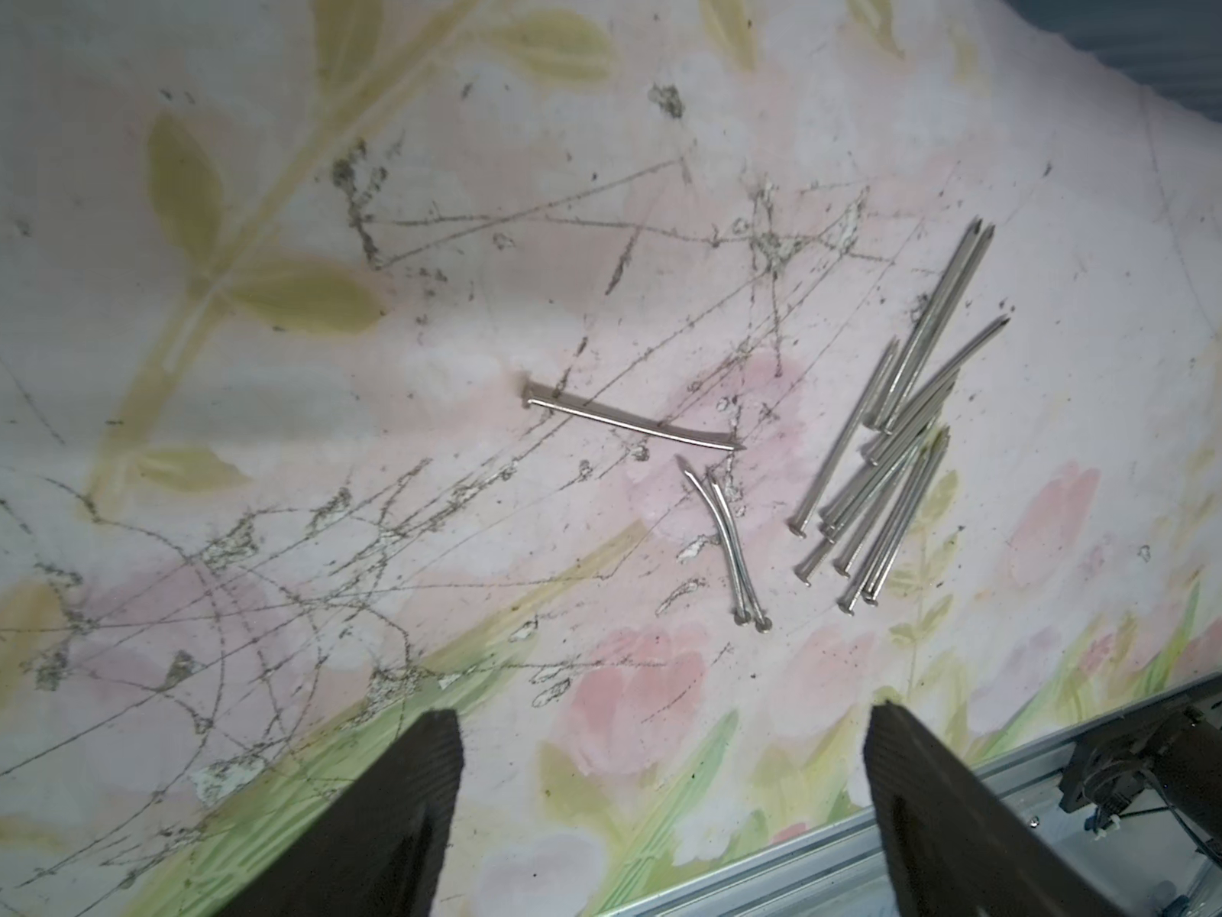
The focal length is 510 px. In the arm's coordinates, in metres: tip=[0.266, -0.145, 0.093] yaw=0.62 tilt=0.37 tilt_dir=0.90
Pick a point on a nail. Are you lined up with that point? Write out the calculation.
Nail: at (889, 354)
Spot straight below the gripper: (575, 524)
Offset right in the image ~ 0.115 m
Offset up in the image ~ 0.044 m
Image right, in the arm's axes = (cos(yaw), sin(yaw)) = (cos(0.62), sin(0.62)) = (0.814, 0.581)
Image up, in the arm's axes = (-sin(yaw), cos(yaw)) = (-0.581, 0.814)
Move = offset right * image right + offset up * image up = 0.115 * (0.814, 0.581) + 0.044 * (-0.581, 0.814) = (0.068, 0.103) m
New position = tip + move = (0.266, -0.145) + (0.068, 0.103) = (0.334, -0.042) m
Distance to move = sqrt(0.068**2 + 0.103**2) = 0.123 m
Lined up (within 0.02 m)? 0.123 >= 0.02, so no
